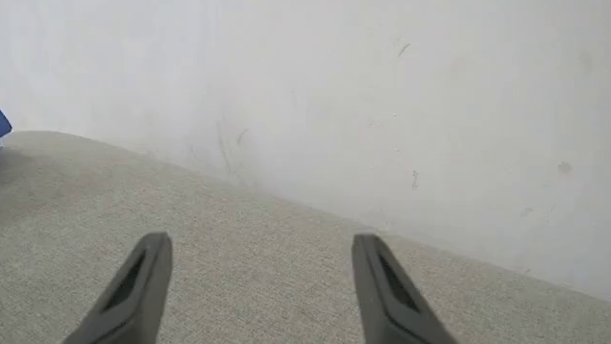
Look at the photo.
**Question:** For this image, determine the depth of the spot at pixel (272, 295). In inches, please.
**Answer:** 11.4

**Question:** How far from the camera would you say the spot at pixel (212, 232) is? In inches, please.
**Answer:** 14.1

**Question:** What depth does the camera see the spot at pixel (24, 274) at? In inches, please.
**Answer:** 12.0

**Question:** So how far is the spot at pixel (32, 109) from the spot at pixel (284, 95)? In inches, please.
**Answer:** 23.5

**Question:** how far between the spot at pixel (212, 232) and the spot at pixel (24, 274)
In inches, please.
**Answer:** 5.2

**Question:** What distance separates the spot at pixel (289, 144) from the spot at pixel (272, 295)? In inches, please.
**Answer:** 10.9

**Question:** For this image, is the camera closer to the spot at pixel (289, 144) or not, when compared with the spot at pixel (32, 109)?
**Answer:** yes

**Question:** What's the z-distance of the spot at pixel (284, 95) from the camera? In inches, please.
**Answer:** 20.6

